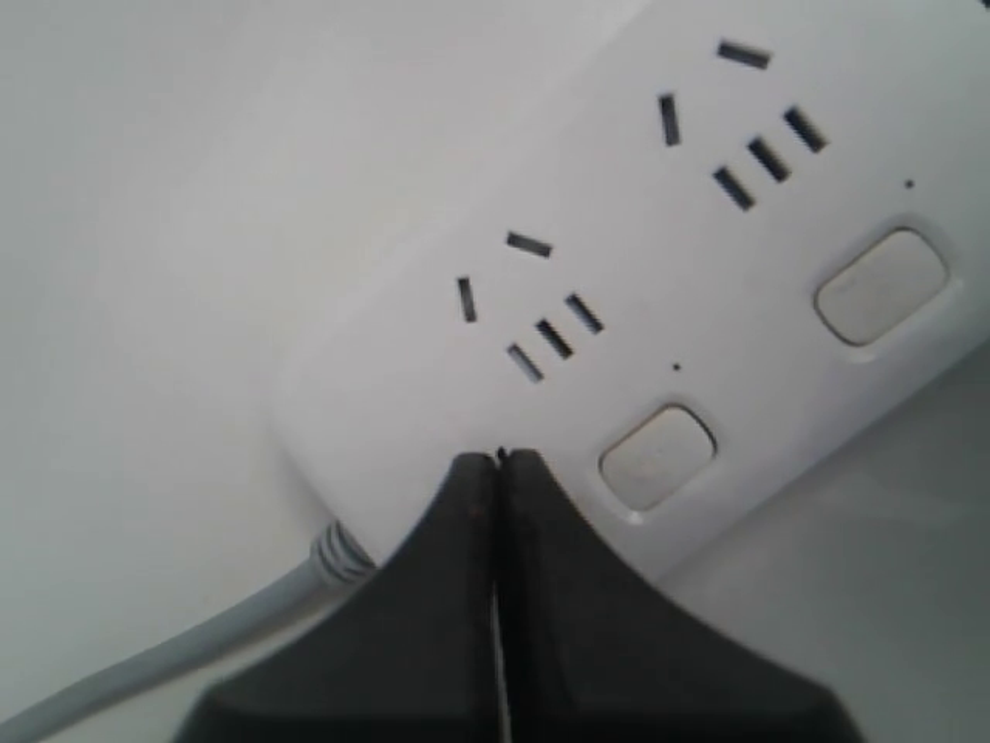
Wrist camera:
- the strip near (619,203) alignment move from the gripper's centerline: Right: 2 cm, then up: 5 cm
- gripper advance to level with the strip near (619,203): 1 cm
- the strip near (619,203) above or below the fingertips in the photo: Above
